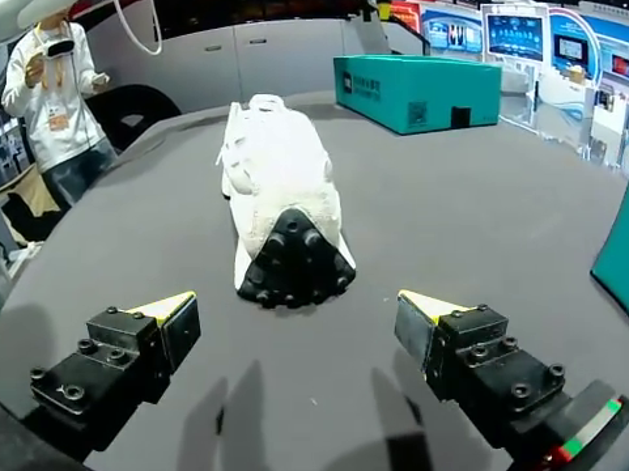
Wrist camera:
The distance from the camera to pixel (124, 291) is 20.6 centimetres.
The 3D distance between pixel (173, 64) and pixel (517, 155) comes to 269.6 centimetres.
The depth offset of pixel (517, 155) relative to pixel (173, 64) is -158.3 centimetres.
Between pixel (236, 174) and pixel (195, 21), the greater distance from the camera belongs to pixel (195, 21).
